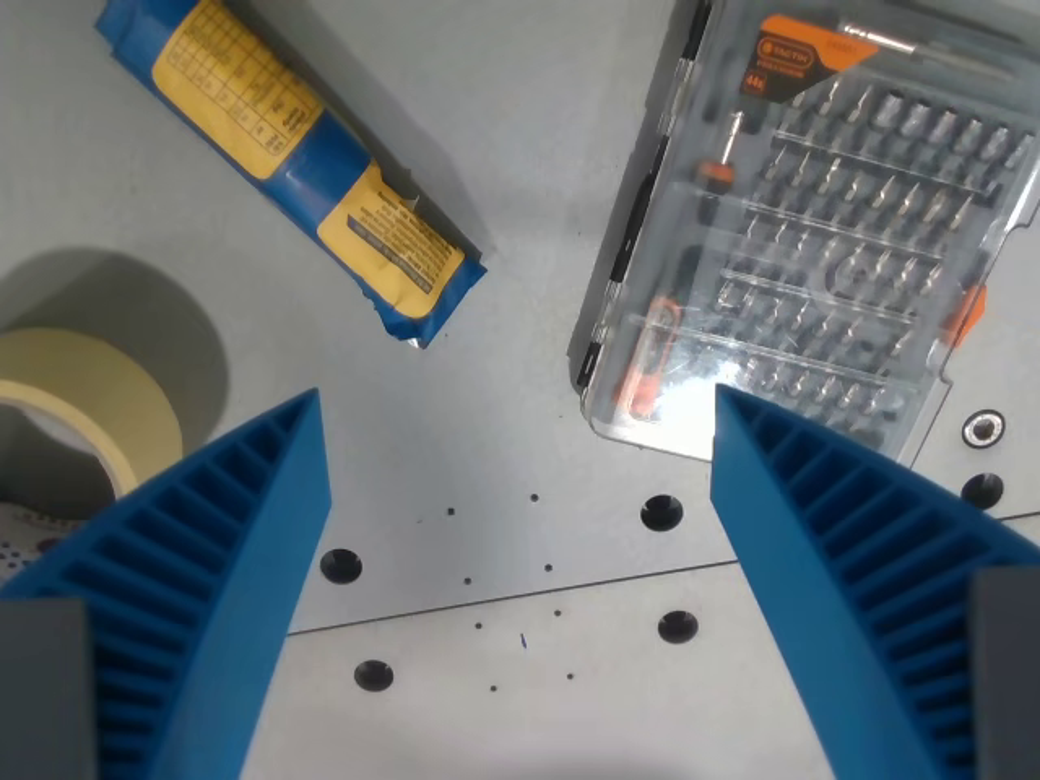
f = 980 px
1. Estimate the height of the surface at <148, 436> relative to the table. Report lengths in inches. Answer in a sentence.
It's 1.0 inches up.
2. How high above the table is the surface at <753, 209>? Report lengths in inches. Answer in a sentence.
Its height is 0.7 inches.
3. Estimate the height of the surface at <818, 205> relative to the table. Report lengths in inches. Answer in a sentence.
Its height is 0.7 inches.
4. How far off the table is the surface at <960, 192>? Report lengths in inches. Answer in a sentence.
Its height is 0.7 inches.
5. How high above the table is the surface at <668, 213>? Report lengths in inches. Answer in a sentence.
It's 0.6 inches up.
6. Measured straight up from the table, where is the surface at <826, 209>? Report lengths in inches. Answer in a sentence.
It's 0.7 inches up.
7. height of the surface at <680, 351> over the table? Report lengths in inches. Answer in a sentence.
It's 0.7 inches up.
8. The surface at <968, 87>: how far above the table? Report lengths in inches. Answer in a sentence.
Its height is 0.8 inches.
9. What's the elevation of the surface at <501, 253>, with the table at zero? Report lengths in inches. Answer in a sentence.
It's 0.0 inches up.
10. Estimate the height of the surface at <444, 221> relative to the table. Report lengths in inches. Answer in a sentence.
Its height is 0.0 inches.
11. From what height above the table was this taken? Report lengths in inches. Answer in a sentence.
It's 14.1 inches up.
